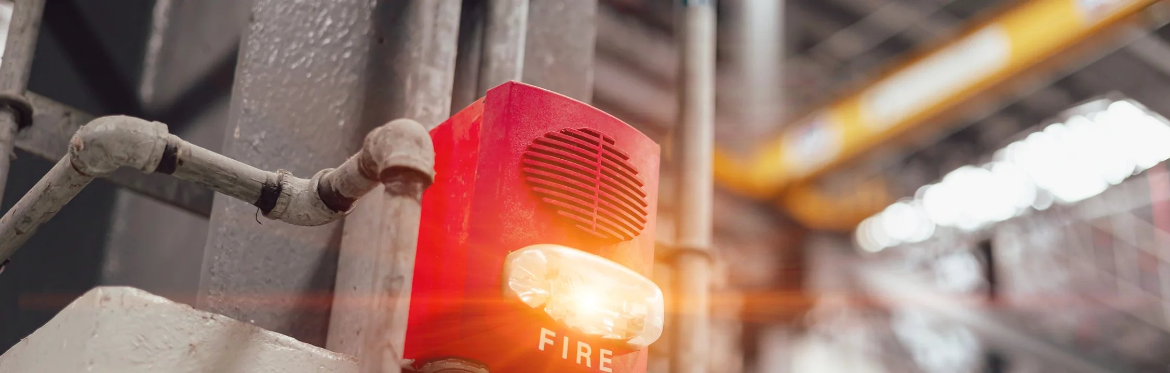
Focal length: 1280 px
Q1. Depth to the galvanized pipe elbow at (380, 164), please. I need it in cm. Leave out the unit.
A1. 54

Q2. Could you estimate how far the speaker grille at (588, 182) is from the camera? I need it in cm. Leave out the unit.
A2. 64

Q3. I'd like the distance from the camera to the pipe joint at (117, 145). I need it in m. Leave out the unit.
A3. 0.54

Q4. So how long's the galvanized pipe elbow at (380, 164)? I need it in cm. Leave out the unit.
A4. 5

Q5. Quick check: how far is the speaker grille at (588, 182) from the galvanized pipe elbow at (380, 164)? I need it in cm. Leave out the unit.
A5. 14

